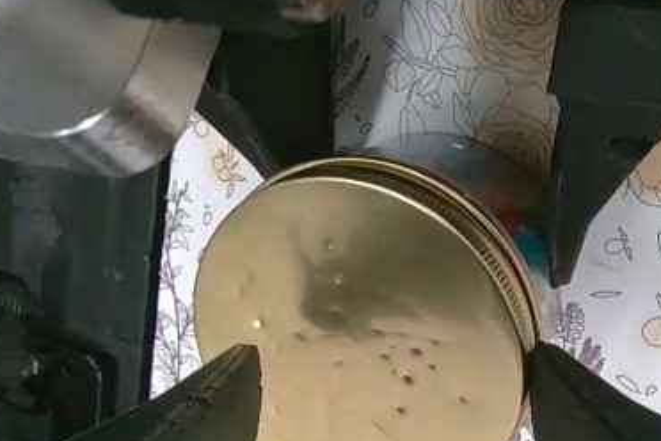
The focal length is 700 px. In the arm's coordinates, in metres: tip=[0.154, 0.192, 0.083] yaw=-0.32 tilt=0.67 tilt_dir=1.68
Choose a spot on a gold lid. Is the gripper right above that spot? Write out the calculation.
Gold lid: at (382, 299)
Going straight down, the gripper lands at: (399, 354)
Offset right in the picture ≈ -0.004 m
Offset up in the picture ≈ 0.012 m
Picture right, in the arm's axes = (cos(yaw), sin(yaw)) = (cos(-0.32), sin(-0.32)) = (0.949, -0.315)
Picture up, in the arm's axes = (-sin(yaw), cos(yaw)) = (0.315, 0.949)
Move = offset right · picture right + offset up · picture up = -0.004 · (0.949, -0.315) + 0.012 · (0.315, 0.949) = (0.000, 0.013) m
New position = tip + move = (0.154, 0.192) + (0.000, 0.013) = (0.154, 0.205) m
Distance to move = √(0.000² + 0.013²) = 0.013 m
Lined up (within 0.02 m)? 0.013 < 0.02, so yes
